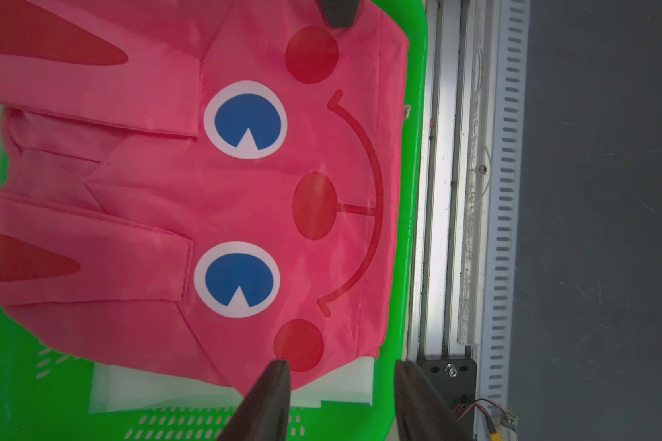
Is the gripper pointing at the cloth at x=185, y=229 tightly enough, meaning within 4 cm?
a) No
b) Yes
a) No
How far is the basket at x=37, y=380 displaced sideways from the gripper fingers?
a) 20 cm left
b) 20 cm right
a) 20 cm left
If the end effector travels 2.3 cm straight along where it's pointed, does it stop short of the basket at x=37, y=380?
a) Yes
b) No
a) Yes
Along the gripper's forward direction, how far do the fingertips have left to the cloth at x=185, y=229?
a) 14 cm
b) 9 cm
b) 9 cm
